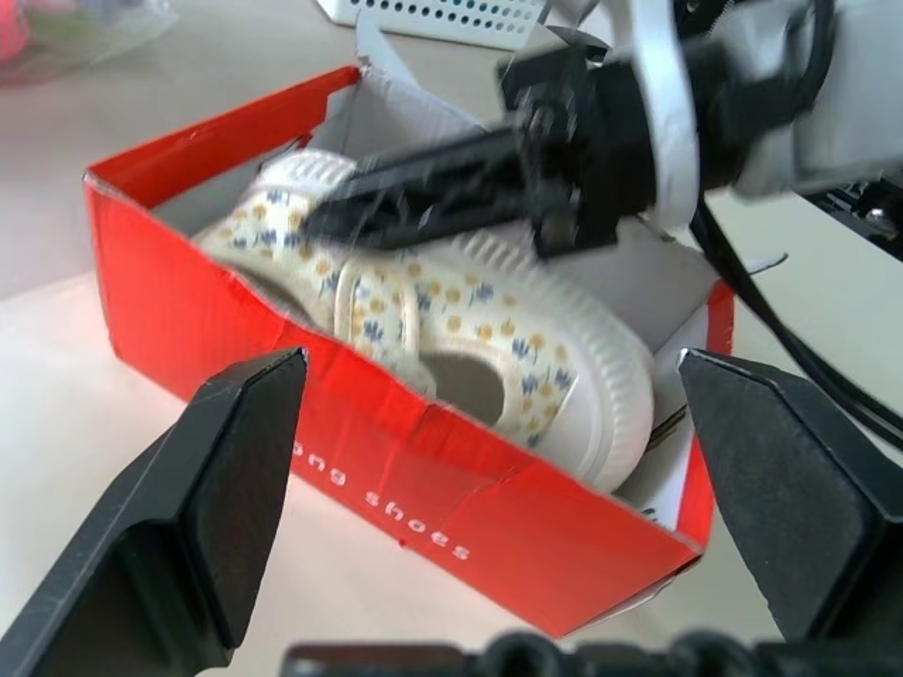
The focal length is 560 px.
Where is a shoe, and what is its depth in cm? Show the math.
Location: (541, 366)
Endpoints: (244, 196), (651, 422)
Size in pixels = sqrt((651 - 244)^2 + (422 - 196)^2) = 466 px
Physical size ≈ 15.6 cm
Depth = focal length * physical size / size in pixels = 560 * 15.6 / 466 = 18.7 cm
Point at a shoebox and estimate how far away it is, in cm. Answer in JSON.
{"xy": [562, 553], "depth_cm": 15.6}
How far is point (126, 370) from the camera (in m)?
0.201
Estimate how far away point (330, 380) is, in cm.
14.7
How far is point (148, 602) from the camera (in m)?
0.059
